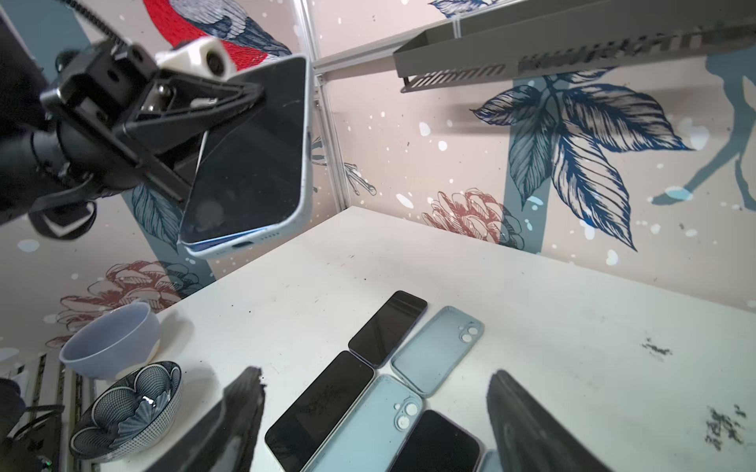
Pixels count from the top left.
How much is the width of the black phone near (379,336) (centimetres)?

6.7 centimetres.

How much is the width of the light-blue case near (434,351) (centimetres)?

7.1 centimetres.

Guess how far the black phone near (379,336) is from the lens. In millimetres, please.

435 millimetres.

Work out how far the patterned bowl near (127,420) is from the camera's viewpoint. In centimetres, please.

36.1 centimetres.

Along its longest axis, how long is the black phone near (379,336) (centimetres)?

14.3 centimetres.

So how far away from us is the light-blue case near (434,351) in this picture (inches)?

15.9 inches.

